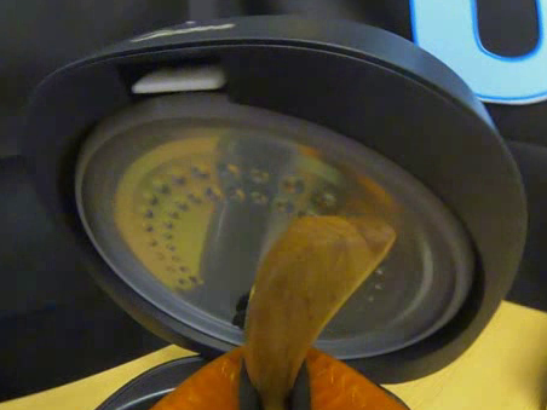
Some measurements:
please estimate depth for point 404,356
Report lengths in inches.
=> 8.2 in
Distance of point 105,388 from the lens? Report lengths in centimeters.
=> 45.8 cm
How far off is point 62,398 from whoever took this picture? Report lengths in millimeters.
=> 401 mm
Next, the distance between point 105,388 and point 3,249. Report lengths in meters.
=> 0.497 m
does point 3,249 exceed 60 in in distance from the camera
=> no
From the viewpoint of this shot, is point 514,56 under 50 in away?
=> yes
